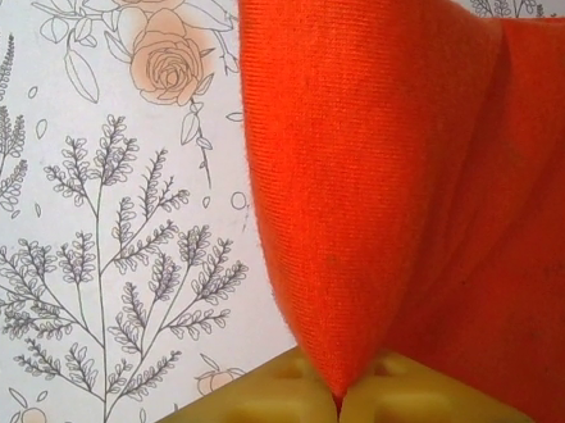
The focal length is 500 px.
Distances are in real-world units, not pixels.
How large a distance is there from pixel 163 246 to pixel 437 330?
101 millimetres

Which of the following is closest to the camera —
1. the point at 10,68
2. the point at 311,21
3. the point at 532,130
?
the point at 311,21

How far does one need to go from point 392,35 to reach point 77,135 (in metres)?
0.147

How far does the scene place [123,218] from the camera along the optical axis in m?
0.188

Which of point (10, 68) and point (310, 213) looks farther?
point (10, 68)

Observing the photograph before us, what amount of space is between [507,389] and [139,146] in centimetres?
15.2

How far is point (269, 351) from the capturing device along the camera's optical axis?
0.631ft

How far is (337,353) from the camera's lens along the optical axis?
0.247 ft

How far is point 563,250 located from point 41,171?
0.606 ft

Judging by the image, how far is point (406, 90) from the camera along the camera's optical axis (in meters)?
0.070

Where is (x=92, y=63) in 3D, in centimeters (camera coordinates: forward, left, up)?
(18.3, 6.8, 5.3)

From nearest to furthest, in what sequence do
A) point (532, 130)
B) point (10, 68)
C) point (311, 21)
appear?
point (311, 21), point (532, 130), point (10, 68)

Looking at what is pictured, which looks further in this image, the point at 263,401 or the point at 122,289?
the point at 122,289

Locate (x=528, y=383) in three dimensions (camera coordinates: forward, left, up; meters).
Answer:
(0.163, -0.082, -0.058)

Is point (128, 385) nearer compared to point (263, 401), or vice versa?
point (263, 401)

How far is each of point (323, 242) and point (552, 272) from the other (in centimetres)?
12.4

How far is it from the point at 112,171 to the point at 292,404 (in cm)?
13.6

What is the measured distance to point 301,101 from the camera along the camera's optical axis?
6.9 cm

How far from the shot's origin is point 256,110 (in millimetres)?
70

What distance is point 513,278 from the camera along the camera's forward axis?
0.158 meters

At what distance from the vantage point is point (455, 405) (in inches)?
2.71

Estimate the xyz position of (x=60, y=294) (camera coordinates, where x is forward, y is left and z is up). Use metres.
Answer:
(0.191, 0.080, -0.030)

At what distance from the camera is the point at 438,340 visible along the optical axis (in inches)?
6.03
